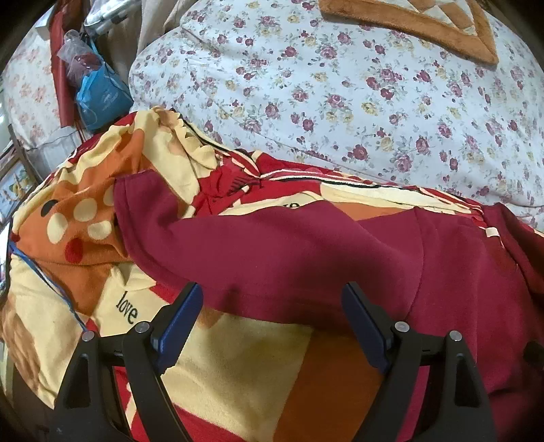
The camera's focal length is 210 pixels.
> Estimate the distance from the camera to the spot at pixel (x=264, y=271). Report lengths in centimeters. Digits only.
17.2
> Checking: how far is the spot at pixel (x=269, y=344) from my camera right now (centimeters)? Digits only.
13.4
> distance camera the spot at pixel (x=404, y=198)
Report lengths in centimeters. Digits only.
26.5
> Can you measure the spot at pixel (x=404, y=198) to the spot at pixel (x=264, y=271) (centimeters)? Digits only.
23.7
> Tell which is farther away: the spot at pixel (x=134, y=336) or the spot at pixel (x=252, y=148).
spot at pixel (x=252, y=148)
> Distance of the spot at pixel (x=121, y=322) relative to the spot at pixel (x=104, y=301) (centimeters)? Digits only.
5.3
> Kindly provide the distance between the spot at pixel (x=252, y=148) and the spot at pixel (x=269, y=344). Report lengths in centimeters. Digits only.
31.8
